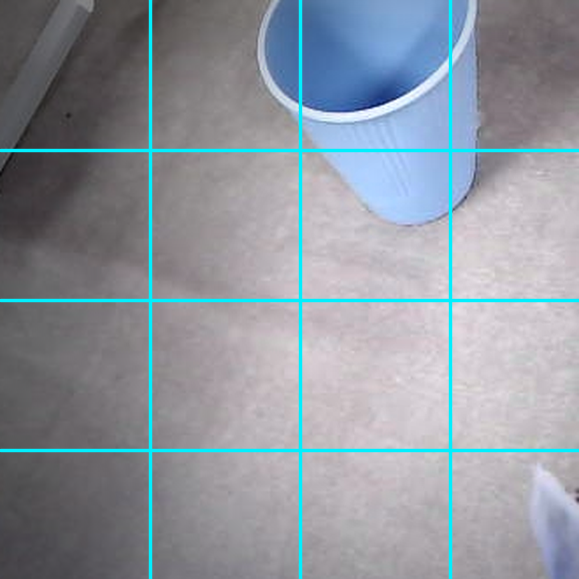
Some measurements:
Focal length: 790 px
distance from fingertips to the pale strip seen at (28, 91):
43.5 cm.
